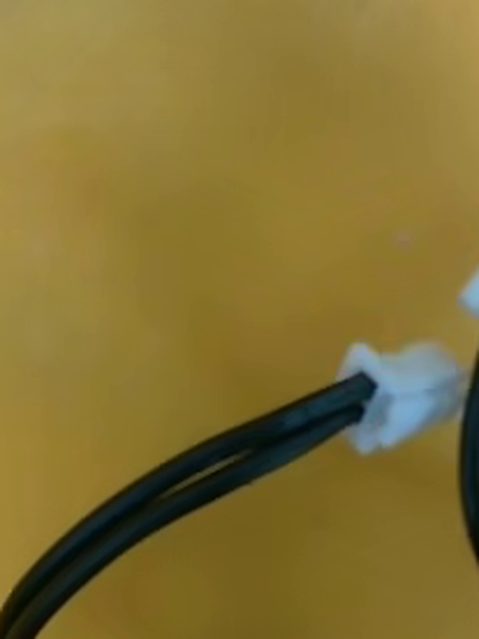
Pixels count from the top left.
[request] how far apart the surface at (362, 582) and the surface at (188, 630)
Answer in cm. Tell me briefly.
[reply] Measured point to point, the surface at (362, 582) and the surface at (188, 630) are 1.8cm apart.
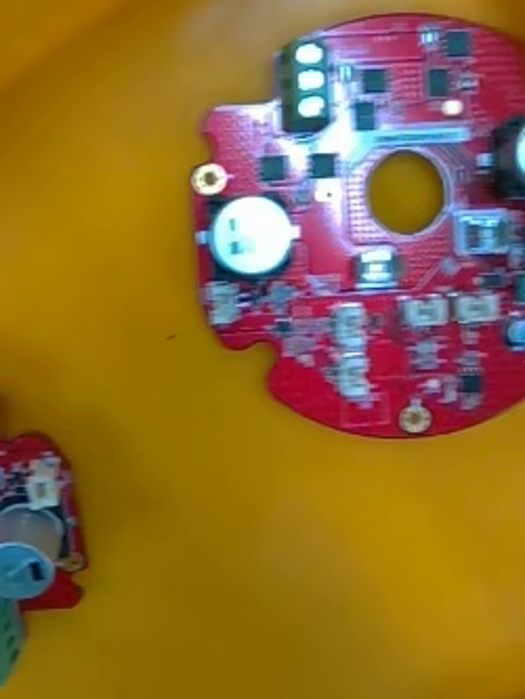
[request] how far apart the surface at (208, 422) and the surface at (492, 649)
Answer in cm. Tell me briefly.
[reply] Measured point to point, the surface at (208, 422) and the surface at (492, 649) are 10.2cm apart.
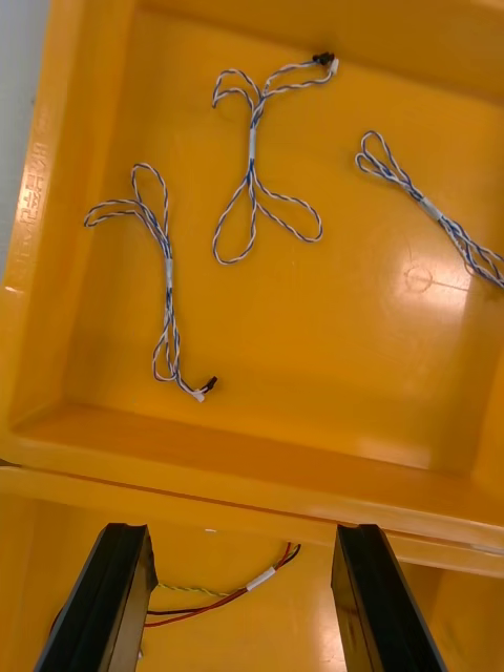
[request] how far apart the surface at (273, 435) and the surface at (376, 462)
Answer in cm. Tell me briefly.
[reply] Measured point to point, the surface at (273, 435) and the surface at (376, 462) are 7.7cm apart.
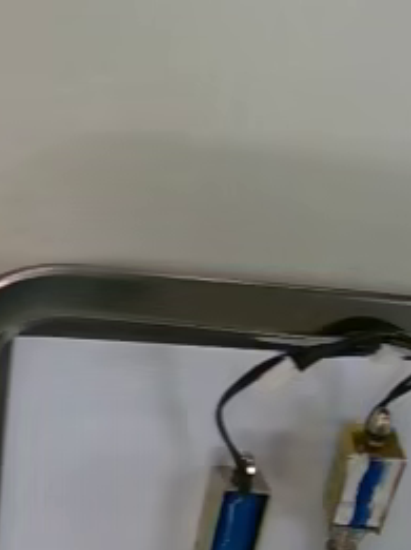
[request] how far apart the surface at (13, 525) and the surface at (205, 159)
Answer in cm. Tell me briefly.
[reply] Measured point to point, the surface at (13, 525) and the surface at (205, 159) are 11.3cm apart.
